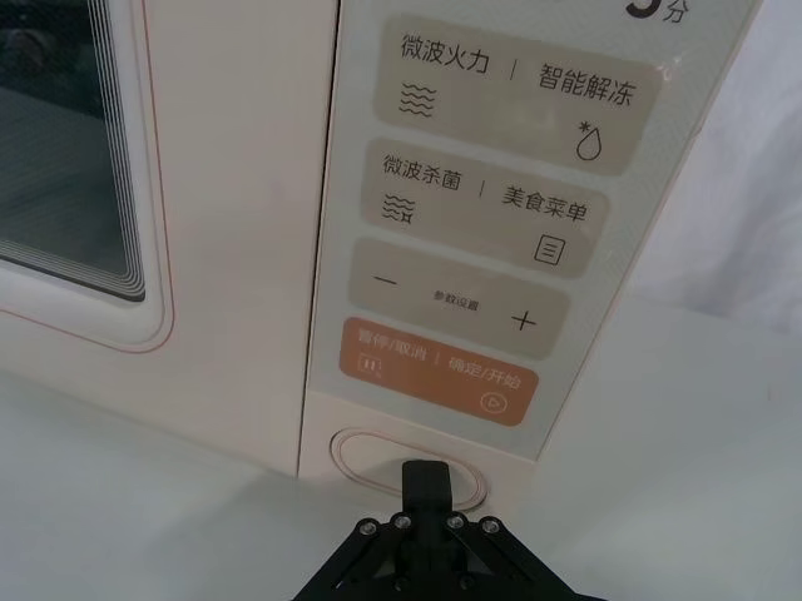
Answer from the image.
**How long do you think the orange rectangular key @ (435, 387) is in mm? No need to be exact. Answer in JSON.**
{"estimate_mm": 59}

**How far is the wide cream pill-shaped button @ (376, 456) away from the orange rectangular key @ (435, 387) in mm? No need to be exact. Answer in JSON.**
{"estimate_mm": 41}

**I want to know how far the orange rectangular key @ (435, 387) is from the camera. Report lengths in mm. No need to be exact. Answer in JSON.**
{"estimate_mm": 149}

